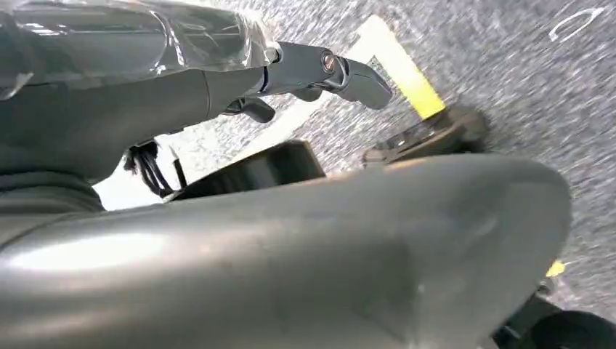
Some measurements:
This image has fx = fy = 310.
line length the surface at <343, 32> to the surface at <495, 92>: 275 mm.
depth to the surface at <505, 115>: 488 mm.
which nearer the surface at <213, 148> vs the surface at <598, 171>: The surface at <598, 171>.
